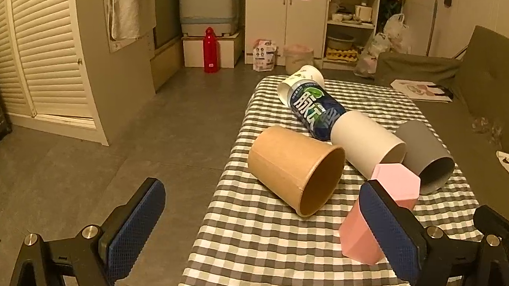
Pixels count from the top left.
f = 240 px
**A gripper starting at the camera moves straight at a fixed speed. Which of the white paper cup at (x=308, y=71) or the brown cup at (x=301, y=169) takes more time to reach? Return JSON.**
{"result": "the white paper cup"}

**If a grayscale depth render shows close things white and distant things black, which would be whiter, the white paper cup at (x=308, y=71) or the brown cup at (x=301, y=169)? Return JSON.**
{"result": "the brown cup"}

